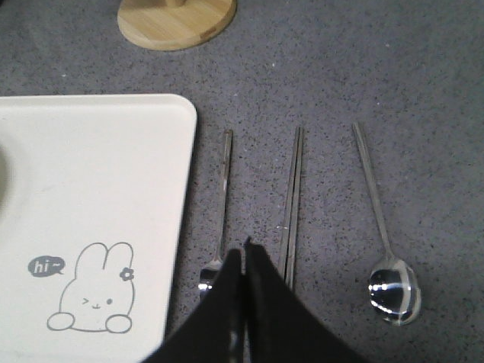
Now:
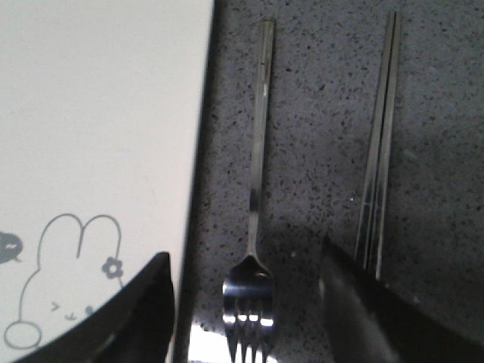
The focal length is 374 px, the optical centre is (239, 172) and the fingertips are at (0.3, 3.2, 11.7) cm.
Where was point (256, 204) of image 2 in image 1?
[220, 232]
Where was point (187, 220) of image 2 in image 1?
[178, 241]
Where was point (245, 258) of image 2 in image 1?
[212, 264]
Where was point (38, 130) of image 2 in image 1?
[80, 192]
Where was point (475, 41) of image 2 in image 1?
[344, 142]
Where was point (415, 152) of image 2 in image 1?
[313, 200]
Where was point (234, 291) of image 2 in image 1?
[205, 284]
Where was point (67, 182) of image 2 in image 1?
[98, 223]
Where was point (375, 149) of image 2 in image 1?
[289, 199]
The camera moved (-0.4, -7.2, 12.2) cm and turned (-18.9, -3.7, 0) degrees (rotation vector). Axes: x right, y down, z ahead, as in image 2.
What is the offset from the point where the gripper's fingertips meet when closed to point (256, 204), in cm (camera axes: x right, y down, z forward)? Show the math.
Match in image 1: (220, 232)
Lens distortion: small
Corrected for the turn = (220, 232) rotated by (18.9, 3.7, 0) degrees = (244, 107)
Shift in y = 107 - 204 = -97 px
Pixels from centre = 107 - 172 = -65 px
Depth = (focal length * move down - pixels from centre * move ahead) / shift = (374 * (-7.2) - (-65) * 12.2) / (-97) = (-2692.8 - (-793)) / (-97) = -1899.8 / (-97) = 19.6 cm
Right of the camera = (x - centre x) * depth / focal length = (256 - 239) * 19.6 / 374 = 0.9 cm
Down from the camera = (y - centre y) * depth / focal length = (204 - 172) * 19.6 / 374 = 1.7 cm
Offset = (right, down, depth) - fingertips = (0.9, 1.7, 19.6) - (0.3, 3.2, 11.7) = (0.6, -1.5, 7.9) cm
If I closed now, would that point be between the fingertips? no
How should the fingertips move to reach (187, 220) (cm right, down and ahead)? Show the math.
Match in image 1: (178, 241)
Lens distortion: small
Corrected for the turn = (178, 241) rotated by (18.9, 3.7, 0) degrees = (203, 116)
Shift in y = 116 - 220 = -104 px
Pixels from centre = 116 - 172 = -56 px
Depth = (focal length * move down - pixels from centre * move ahead) / shift = (374 * (-7.2) - (-56) * 12.2) / (-104) = (-2692.8 - (-683.2)) / (-104) = -2009.6 / (-104) = 19.3 cm
Right of the camera = (x - centre x) * depth / focal length = (187 - 239) * 19.3 / 374 = -2.7 cm
Down from the camera = (y - centre y) * depth / focal length = (220 - 172) * 19.3 / 374 = 2.5 cm
Offset = (right, down, depth) - fingertips = (-2.7, 2.5, 19.3) - (0.3, 3.2, 11.7) = (-3.0, -0.7, 7.6) cm
If I closed now, would that point be between the fingertips? no
